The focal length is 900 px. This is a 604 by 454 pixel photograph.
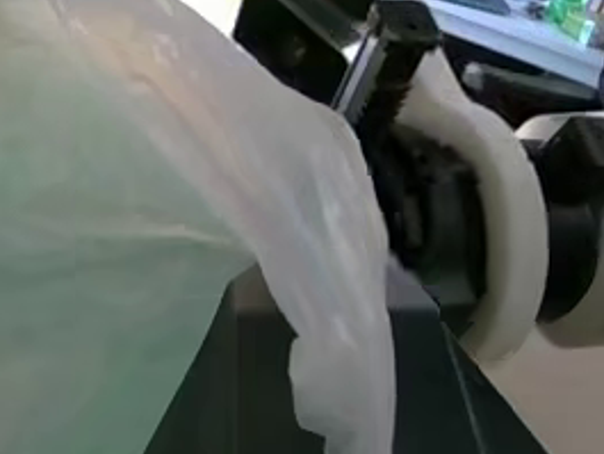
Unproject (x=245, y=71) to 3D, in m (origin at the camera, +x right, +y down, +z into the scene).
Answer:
(-0.006, -0.016, 0.092)

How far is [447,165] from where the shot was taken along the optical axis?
205mm

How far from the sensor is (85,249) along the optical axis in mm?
120

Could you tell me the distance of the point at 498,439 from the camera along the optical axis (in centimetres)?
6.6

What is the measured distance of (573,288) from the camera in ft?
0.765

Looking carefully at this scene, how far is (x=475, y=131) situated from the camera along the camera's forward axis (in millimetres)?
205

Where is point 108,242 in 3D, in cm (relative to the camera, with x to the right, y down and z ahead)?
(-2.6, 0.2, 11.8)

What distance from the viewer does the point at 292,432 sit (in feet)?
0.208

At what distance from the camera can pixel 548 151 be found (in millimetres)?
236

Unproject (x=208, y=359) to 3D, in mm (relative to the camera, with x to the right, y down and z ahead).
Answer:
(-7, 10, 69)

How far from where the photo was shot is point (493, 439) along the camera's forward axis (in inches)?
2.58

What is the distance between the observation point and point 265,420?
6.4 cm

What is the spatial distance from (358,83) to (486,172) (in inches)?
1.55
